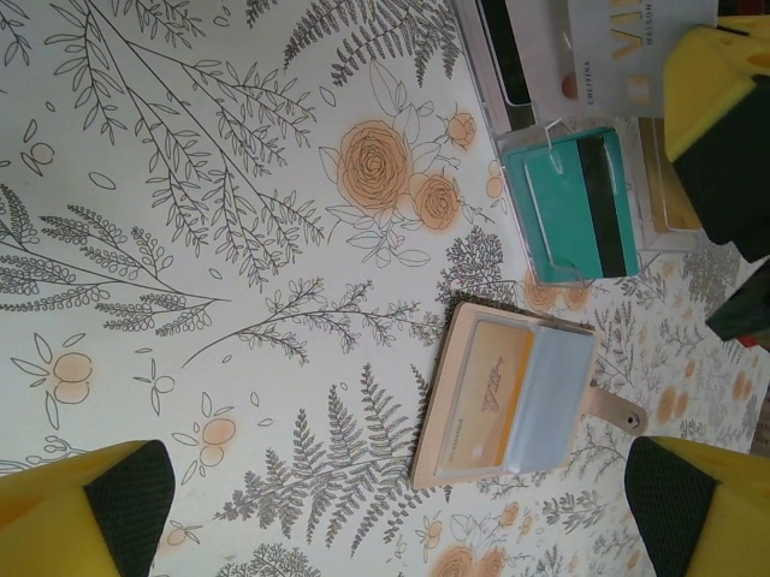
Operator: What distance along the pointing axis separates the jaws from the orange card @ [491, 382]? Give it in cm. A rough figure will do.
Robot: 15cm.
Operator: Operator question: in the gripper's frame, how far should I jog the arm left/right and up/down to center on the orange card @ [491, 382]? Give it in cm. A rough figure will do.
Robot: Right by 6cm, down by 9cm.
